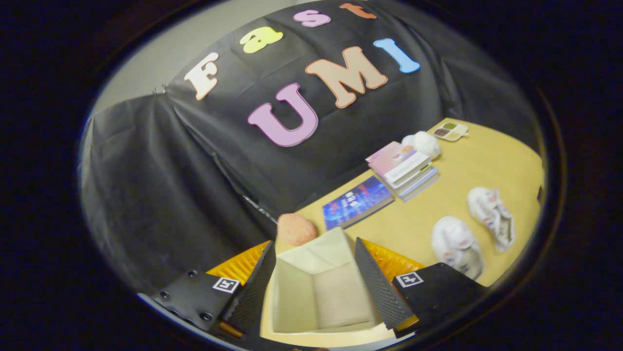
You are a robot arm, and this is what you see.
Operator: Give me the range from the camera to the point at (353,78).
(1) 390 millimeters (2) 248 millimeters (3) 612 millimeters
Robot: (3) 612 millimeters
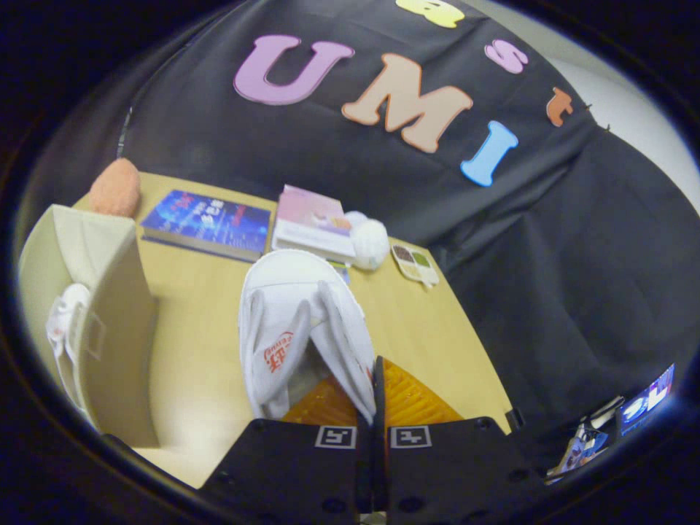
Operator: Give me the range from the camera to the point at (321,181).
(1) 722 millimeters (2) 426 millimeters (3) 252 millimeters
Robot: (1) 722 millimeters
